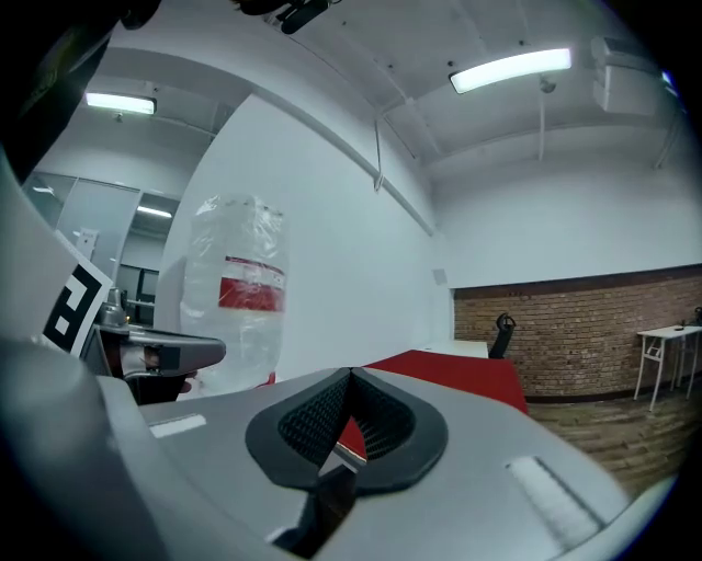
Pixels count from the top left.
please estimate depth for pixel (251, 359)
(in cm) 26.9
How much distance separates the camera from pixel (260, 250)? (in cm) 30.6
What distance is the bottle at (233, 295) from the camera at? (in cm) 26.5
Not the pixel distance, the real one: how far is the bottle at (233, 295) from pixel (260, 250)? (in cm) 10.2
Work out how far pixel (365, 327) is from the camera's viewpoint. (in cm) 90.6
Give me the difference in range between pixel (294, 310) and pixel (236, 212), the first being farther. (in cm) 34.3
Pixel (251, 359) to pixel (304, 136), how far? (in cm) 100.4
